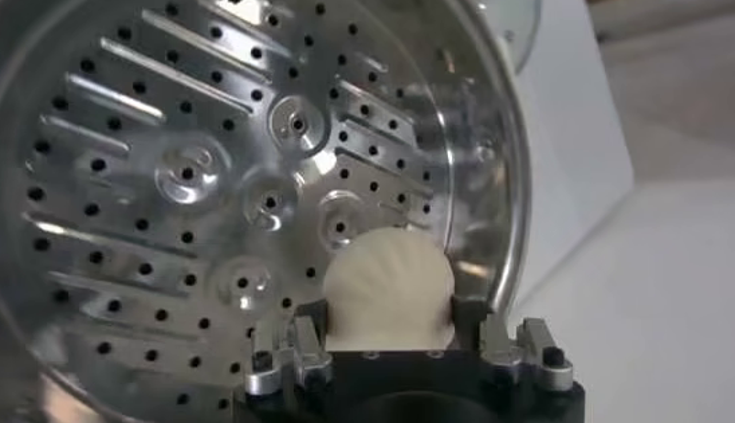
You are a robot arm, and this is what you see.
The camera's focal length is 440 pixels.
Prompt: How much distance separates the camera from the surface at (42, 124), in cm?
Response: About 21 centimeters.

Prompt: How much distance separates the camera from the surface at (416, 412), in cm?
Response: About 13 centimeters.

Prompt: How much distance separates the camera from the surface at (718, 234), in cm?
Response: About 56 centimeters.

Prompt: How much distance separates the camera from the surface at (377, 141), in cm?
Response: About 31 centimeters.

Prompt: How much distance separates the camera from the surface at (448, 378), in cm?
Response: About 15 centimeters.

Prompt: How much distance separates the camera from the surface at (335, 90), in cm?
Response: About 29 centimeters.

